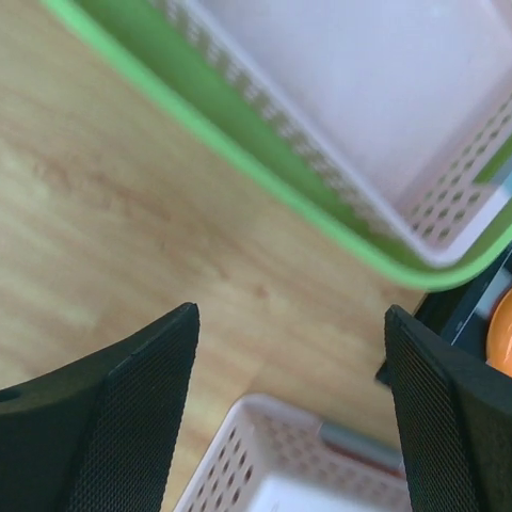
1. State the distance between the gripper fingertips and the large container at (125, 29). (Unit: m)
The large container at (125, 29) is 0.225 metres away.
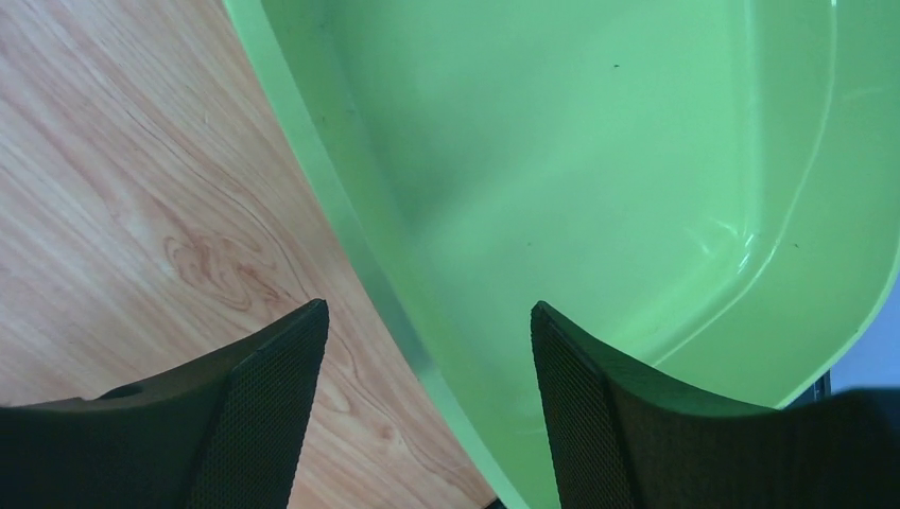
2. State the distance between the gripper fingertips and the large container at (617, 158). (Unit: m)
The large container at (617, 158) is 0.172 metres away.
